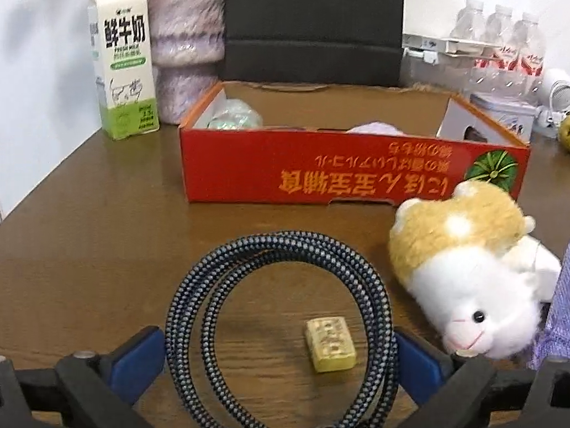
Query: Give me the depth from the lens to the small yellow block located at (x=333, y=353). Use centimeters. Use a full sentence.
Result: Looking through the camera, the small yellow block located at (x=333, y=353) is about 20.8 cm away.
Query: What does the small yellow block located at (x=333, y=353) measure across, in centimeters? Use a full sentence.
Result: The small yellow block located at (x=333, y=353) is approximately 2.4 cm in width.
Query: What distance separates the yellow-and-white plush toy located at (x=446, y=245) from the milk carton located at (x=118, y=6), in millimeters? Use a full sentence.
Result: The direct distance between the yellow-and-white plush toy located at (x=446, y=245) and the milk carton located at (x=118, y=6) works out to 498 mm.
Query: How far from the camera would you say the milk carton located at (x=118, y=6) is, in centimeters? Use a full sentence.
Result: The milk carton located at (x=118, y=6) has a depth from the camera of 46.2 cm.
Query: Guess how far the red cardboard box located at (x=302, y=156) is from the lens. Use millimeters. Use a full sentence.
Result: Measured from the camera, the red cardboard box located at (x=302, y=156) is 346 mm away.
